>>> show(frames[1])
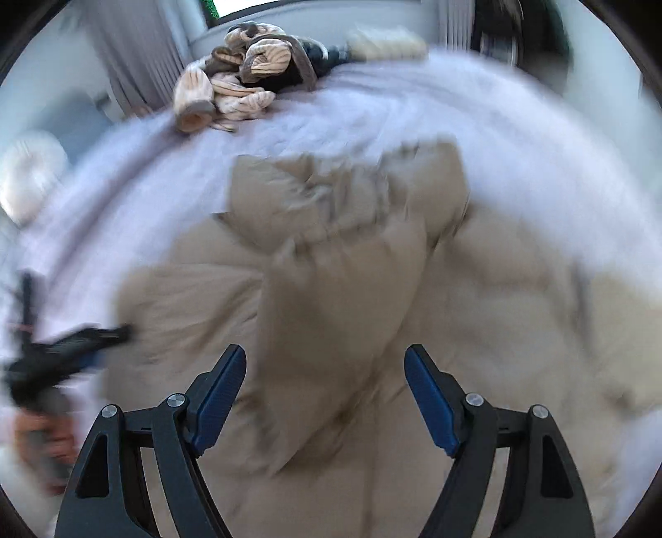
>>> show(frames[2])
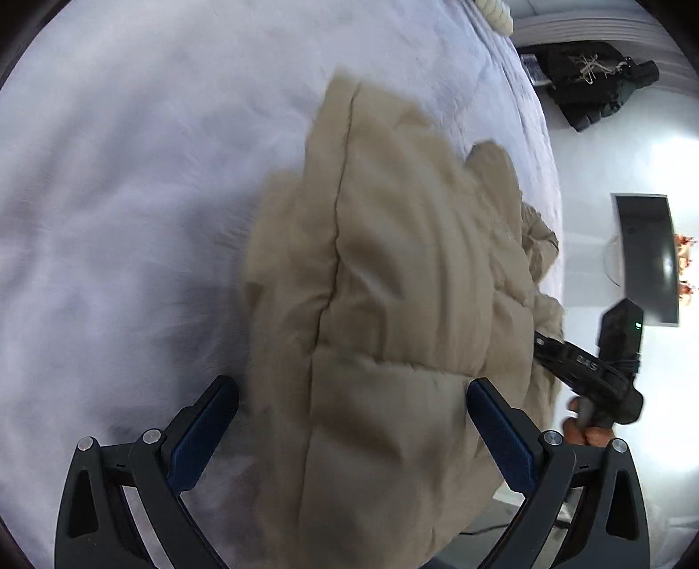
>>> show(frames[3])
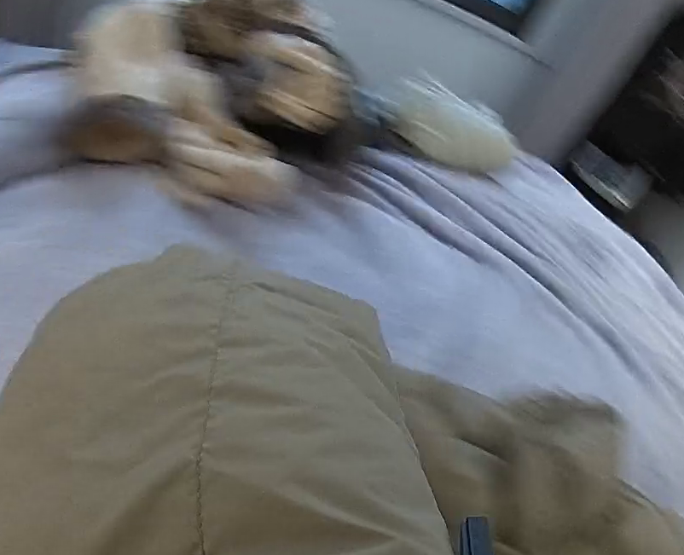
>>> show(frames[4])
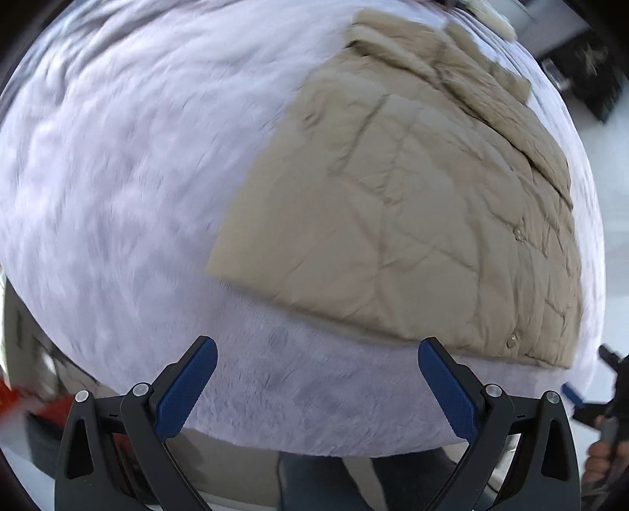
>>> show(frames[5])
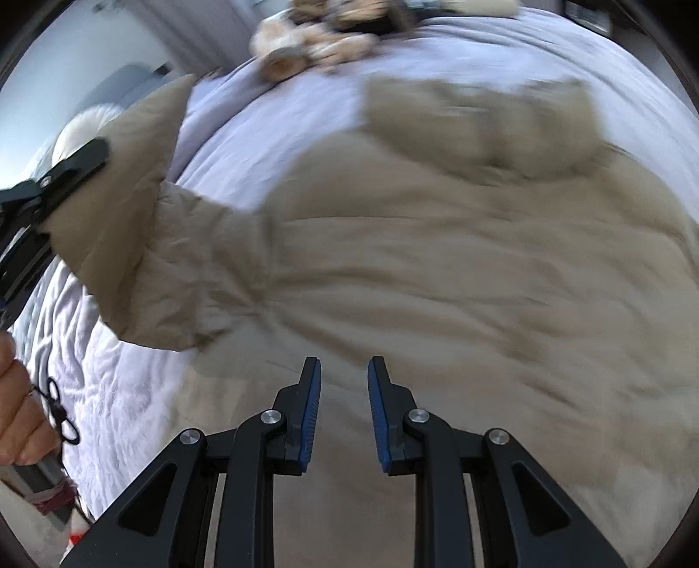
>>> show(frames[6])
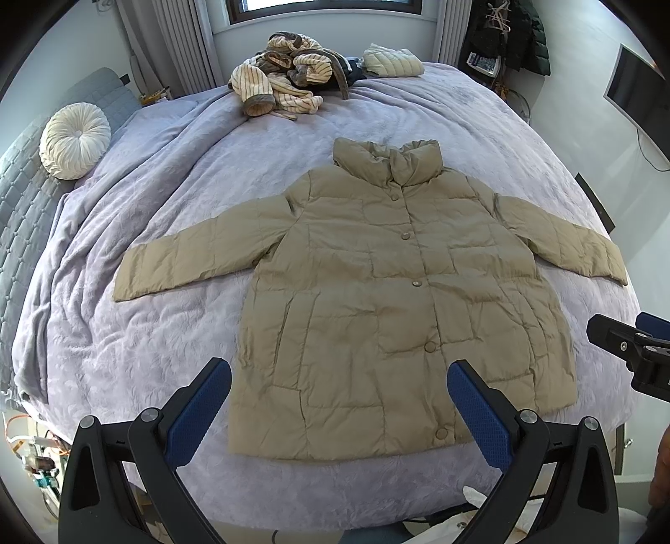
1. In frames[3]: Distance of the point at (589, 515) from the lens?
The camera sees the point at (589, 515) at a depth of 30.1 cm.
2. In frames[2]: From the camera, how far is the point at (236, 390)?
The distance between the camera and the point at (236, 390) comes out to 9.8 cm.
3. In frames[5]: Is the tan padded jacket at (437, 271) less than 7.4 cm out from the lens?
No
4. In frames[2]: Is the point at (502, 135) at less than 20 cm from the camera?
No
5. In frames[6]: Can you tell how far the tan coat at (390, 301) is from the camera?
The tan coat at (390, 301) lies at roughly 37.2 cm from the camera.
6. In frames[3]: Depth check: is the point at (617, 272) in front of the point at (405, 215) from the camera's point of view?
No
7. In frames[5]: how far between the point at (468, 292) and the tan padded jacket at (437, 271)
In the real scene, the point at (468, 292) and the tan padded jacket at (437, 271) are separated by 2.6 cm, point to point.
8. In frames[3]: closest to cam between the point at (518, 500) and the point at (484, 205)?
Between the point at (518, 500) and the point at (484, 205), the one more in the foreground is the point at (518, 500).
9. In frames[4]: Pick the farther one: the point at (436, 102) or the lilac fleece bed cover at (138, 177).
Comparing the lilac fleece bed cover at (138, 177) and the point at (436, 102), the more distant object is the point at (436, 102).
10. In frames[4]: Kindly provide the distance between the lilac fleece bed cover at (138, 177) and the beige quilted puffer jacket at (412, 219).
A straight line from the lilac fleece bed cover at (138, 177) to the beige quilted puffer jacket at (412, 219) would be 24.3 cm long.
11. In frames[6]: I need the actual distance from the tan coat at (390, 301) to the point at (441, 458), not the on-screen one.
Straight-line distance, the tan coat at (390, 301) to the point at (441, 458): 24.0 cm.
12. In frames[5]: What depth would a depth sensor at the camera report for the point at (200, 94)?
The estimated depth of the point at (200, 94) from the camera is 78.0 cm.
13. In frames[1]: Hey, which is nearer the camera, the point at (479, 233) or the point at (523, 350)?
Comparing the point at (479, 233) and the point at (523, 350), the smaller distance from the camera belongs to the point at (523, 350).
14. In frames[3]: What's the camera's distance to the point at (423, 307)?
The picture puts the point at (423, 307) at a depth of 54.2 cm.
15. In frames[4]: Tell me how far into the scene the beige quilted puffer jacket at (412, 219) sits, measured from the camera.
The estimated depth of the beige quilted puffer jacket at (412, 219) from the camera is 17.6 cm.
